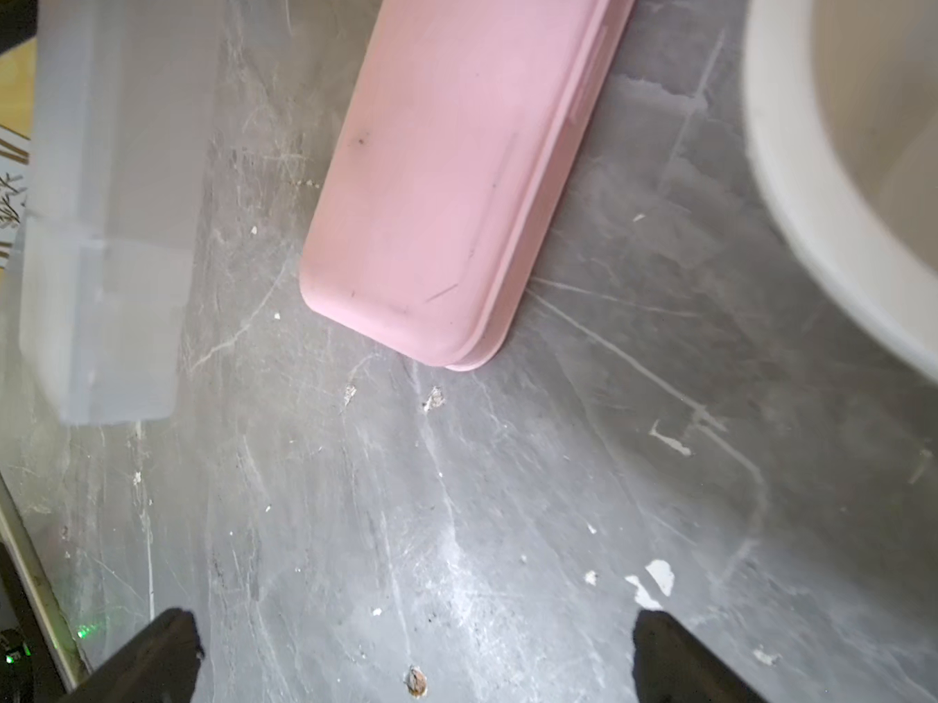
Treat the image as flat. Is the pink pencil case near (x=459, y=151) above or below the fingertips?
above
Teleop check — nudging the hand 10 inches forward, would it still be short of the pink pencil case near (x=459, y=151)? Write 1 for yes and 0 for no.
0
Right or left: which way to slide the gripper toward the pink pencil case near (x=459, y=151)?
right
